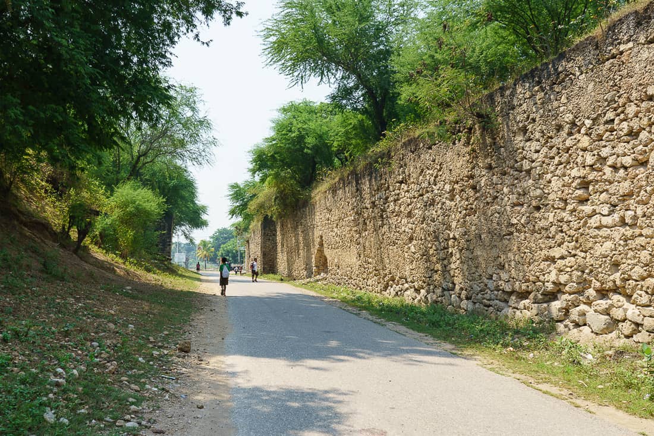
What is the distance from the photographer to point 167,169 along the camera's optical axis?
98.6 ft

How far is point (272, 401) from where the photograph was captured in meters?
4.72

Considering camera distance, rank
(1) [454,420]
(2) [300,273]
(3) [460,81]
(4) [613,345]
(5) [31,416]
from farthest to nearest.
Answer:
1. (2) [300,273]
2. (3) [460,81]
3. (4) [613,345]
4. (1) [454,420]
5. (5) [31,416]

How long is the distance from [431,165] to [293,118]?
1859 centimetres

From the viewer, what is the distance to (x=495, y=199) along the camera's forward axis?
9.83 meters

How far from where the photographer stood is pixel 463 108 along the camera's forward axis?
10.4 m

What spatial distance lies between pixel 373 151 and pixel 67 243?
10.9 metres

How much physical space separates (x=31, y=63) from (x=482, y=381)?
9382 mm

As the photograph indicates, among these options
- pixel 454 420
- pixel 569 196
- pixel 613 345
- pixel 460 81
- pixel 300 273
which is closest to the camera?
pixel 454 420

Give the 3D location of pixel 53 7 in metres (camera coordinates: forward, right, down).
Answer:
(8.30, -5.03, -3.87)

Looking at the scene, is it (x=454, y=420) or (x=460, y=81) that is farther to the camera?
(x=460, y=81)

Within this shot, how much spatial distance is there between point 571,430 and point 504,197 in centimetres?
612

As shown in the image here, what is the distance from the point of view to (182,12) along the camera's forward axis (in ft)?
38.3

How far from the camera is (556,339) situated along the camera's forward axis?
7469mm

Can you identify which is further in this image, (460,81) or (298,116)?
(298,116)

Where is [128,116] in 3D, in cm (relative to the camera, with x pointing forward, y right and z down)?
(1077, -473, -243)

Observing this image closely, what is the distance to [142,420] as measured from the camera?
160 inches

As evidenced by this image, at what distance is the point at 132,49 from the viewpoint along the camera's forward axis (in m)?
10.7

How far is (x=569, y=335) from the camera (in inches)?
291

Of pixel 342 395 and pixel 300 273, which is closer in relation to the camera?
pixel 342 395

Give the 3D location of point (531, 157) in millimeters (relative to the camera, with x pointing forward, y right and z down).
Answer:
(8742, 3957, -1175)

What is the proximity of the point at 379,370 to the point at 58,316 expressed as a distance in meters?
4.94

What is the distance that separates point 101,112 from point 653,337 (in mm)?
10069
